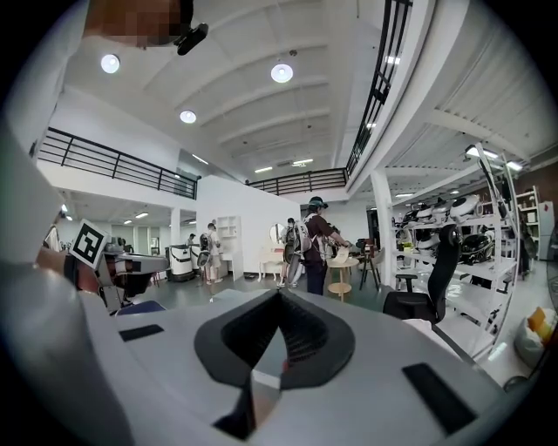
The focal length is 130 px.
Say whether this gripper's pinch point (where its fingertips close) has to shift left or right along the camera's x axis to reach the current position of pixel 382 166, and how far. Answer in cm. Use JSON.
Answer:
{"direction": "right", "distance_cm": 202.3}

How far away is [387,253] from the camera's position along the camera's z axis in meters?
2.063

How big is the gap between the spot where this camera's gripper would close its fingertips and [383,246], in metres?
2.934

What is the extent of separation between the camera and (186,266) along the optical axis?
3332mm

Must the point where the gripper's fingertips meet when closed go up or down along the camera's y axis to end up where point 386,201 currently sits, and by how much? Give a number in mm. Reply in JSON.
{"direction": "up", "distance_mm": 507}

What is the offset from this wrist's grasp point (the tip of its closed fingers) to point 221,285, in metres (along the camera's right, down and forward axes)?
(-1.485, 1.485, 2.943)

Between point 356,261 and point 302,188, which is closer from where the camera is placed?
point 356,261

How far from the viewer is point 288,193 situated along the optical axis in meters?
5.208

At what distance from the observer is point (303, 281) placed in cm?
304.1

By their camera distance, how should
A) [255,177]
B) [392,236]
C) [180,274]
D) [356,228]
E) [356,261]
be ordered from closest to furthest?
[356,261], [392,236], [180,274], [356,228], [255,177]

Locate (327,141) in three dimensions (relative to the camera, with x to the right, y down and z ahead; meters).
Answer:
(2.550, -4.464, 6.146)

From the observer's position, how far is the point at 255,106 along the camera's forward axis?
4130 mm

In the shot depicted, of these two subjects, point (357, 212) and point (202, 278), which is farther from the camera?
point (357, 212)

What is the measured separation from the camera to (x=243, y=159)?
745.3 cm

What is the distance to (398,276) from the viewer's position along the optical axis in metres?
2.148

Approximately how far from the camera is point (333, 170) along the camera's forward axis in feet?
15.934

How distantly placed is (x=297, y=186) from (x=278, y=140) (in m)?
3.041

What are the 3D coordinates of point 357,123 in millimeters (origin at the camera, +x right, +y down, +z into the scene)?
(3228, -4207, 4178)

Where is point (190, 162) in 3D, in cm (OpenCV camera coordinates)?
(-480.3, -338.9, 596.4)

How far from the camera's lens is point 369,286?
2.215 meters

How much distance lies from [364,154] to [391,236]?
5.750ft

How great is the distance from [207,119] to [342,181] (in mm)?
6180

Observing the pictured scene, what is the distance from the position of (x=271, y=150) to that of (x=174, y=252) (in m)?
6.675

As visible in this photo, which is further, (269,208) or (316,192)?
(316,192)

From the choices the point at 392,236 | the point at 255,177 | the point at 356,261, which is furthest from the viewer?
the point at 255,177

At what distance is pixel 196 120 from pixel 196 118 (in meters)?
0.162

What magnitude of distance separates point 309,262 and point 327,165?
27.823 ft
